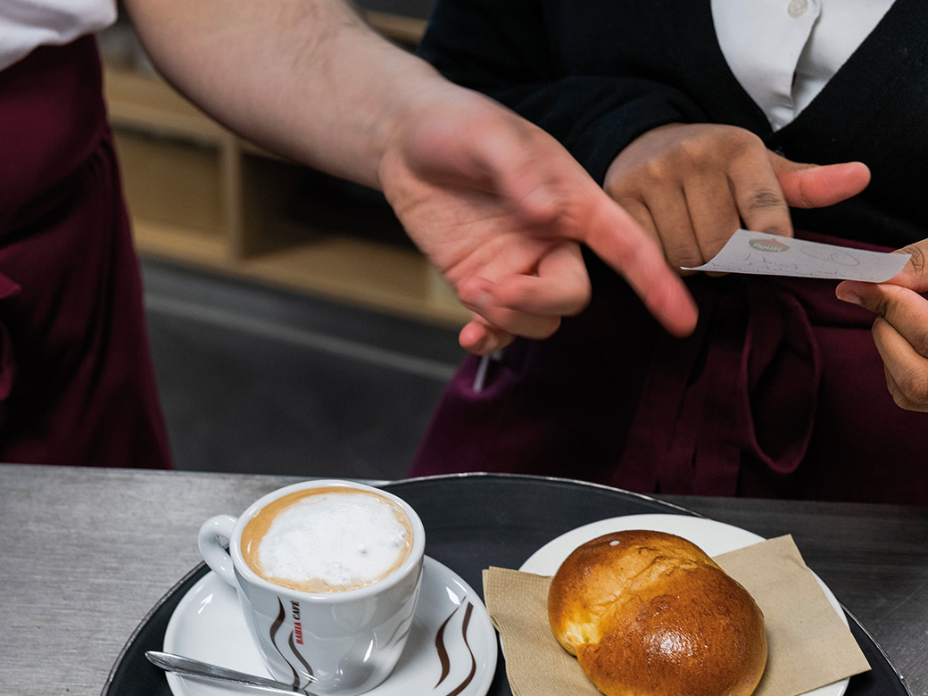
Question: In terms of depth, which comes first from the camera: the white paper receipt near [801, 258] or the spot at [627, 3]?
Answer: The white paper receipt near [801, 258], it seems.

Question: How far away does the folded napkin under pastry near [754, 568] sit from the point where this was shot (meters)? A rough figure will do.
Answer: Looks like 0.67 meters.

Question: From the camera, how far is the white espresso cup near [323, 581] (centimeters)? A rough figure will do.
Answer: Depth: 59 centimeters.

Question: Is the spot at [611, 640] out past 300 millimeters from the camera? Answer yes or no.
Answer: Yes

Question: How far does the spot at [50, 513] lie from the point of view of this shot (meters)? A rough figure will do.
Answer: The depth is 0.73 meters.

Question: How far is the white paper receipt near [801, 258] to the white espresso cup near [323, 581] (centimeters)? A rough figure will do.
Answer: About 26 centimeters.

